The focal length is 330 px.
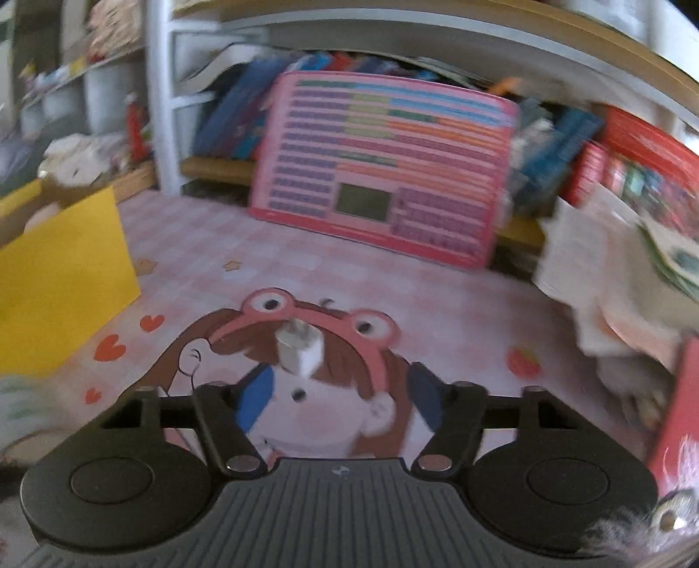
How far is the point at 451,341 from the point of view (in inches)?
10.54

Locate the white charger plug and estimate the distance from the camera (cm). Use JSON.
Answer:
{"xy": [302, 352], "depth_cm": 21.6}

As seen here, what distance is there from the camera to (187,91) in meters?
0.43

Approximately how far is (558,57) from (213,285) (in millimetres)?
615

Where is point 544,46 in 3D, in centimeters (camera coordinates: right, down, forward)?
(28.2, -33.5, 28.4)

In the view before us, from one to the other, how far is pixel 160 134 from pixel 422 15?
450mm

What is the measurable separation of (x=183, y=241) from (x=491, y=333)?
0.36 metres

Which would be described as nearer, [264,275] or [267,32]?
[264,275]

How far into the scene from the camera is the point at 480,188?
1.086ft

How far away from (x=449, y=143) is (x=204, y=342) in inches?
12.85

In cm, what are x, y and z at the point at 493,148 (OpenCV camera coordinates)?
(17.5, -16.2, 31.6)

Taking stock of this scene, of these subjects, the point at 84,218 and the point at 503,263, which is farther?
the point at 503,263

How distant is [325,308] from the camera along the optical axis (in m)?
0.29

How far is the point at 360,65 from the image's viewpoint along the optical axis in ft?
1.21

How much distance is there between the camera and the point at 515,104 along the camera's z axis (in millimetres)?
315

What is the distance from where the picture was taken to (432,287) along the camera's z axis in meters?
0.33

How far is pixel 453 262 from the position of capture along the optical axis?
13.99 inches
